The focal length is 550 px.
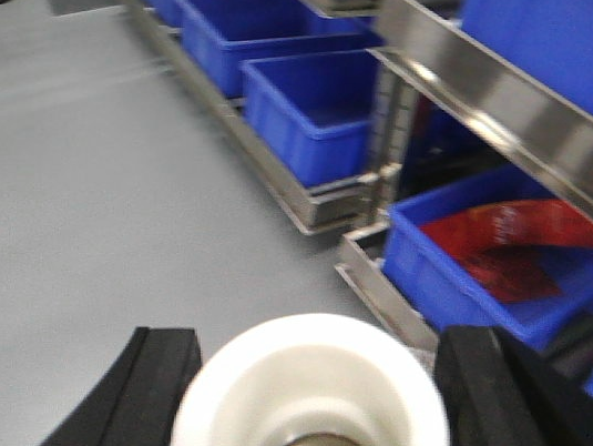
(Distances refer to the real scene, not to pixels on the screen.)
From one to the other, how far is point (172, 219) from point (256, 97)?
1.676ft

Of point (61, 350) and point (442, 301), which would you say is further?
point (61, 350)

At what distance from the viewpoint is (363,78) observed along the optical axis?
1.585 metres

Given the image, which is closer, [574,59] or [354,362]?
[354,362]

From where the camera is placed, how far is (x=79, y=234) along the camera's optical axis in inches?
62.95

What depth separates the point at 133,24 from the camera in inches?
95.51

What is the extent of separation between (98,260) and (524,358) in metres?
1.548

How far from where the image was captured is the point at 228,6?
5.525 feet

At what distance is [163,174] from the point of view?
5.843 feet

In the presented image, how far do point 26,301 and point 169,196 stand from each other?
0.488 m

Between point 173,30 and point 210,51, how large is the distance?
0.999 feet

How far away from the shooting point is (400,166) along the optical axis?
113.3cm

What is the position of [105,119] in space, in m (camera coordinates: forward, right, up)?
(1.970, -0.670, 0.366)

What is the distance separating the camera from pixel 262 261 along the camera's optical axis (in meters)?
1.550

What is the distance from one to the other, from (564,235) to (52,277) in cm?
126.3

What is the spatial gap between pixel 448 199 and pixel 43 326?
1.021 m

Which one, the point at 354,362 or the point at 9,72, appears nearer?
the point at 354,362

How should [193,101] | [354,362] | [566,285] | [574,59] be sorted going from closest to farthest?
1. [354,362]
2. [574,59]
3. [566,285]
4. [193,101]

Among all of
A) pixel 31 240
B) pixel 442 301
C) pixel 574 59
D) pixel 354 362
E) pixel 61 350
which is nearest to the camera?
pixel 354 362

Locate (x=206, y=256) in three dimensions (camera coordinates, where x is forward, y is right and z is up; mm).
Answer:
(1557, -252, -95)

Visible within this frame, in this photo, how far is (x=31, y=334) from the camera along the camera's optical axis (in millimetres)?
1380

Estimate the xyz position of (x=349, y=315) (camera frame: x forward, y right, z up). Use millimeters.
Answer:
(1428, 139, -241)

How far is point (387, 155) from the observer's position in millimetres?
1145
